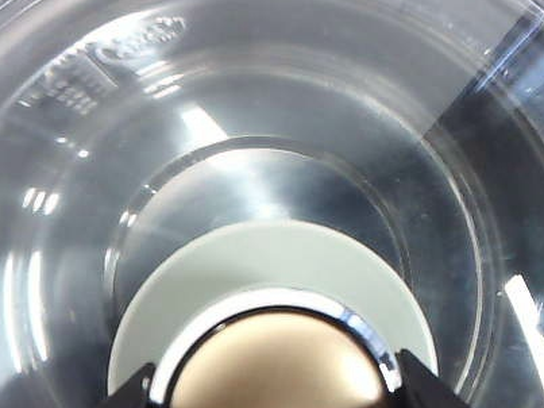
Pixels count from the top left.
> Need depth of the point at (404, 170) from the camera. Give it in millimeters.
Roughly 265mm from the viewpoint.
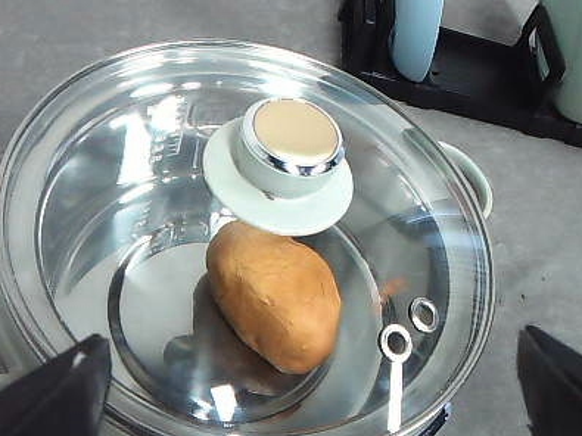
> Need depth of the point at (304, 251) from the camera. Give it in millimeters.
Roughly 372mm from the viewpoint.
